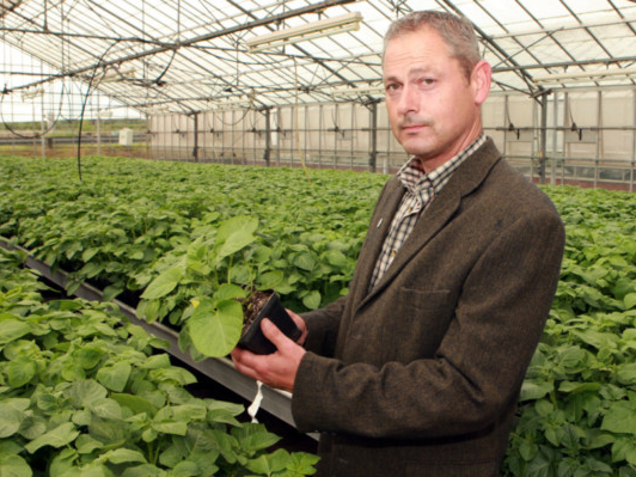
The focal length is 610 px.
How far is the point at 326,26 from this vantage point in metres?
8.51

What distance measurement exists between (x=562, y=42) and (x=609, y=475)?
13494 millimetres

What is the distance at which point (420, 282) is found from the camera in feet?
4.23

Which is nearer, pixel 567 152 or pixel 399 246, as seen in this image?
pixel 399 246

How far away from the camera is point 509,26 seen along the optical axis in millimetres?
13408

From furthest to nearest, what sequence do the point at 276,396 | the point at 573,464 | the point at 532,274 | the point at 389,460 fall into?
the point at 276,396, the point at 573,464, the point at 389,460, the point at 532,274

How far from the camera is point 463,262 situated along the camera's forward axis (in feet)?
4.01

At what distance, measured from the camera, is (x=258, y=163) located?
26519 mm

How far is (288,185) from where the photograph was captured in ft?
26.0

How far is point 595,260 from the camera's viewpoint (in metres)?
3.33

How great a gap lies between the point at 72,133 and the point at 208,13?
46.5 feet

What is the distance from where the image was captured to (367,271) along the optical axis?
153 cm

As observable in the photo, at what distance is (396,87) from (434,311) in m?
0.51

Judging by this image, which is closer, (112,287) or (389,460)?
(389,460)

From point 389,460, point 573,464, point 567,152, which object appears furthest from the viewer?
point 567,152

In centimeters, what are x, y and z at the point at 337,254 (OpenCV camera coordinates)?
(10, 8, 310)

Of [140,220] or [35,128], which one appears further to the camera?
[35,128]

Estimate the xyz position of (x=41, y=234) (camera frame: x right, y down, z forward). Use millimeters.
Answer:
(-2042, -27, 4527)

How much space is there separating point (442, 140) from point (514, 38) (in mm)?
13752

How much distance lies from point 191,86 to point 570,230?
76.6 feet

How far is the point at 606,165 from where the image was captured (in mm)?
15252

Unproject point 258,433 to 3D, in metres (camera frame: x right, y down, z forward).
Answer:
(-0.14, 0.46, 1.43)

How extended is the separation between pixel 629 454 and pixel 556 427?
0.76 feet
